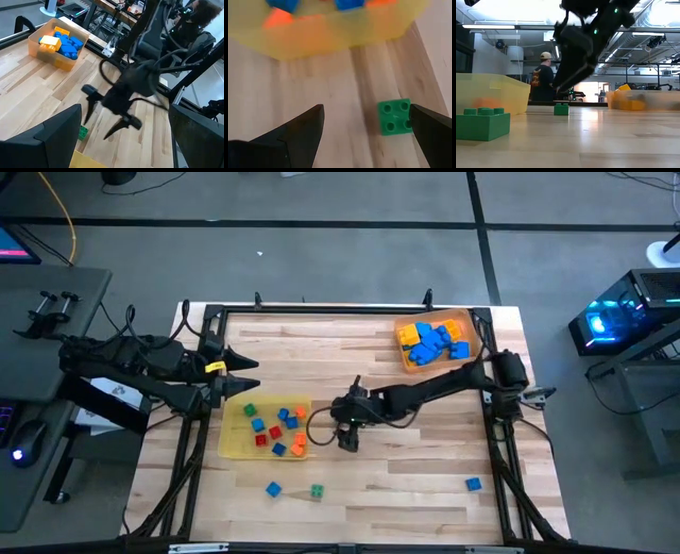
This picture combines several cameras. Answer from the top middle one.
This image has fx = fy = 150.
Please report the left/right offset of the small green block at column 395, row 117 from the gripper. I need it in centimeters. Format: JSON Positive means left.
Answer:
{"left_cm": -2.8}
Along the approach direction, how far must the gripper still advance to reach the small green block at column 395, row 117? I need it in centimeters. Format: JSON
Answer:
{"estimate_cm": 2.8}
